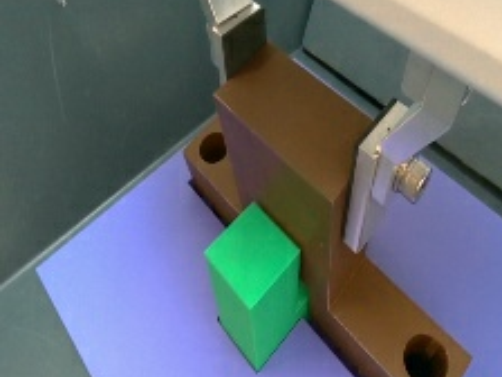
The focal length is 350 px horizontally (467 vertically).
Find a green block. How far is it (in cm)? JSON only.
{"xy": [261, 279], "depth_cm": 14.7}
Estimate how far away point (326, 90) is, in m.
0.136
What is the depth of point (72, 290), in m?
0.204
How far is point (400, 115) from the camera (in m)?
0.114
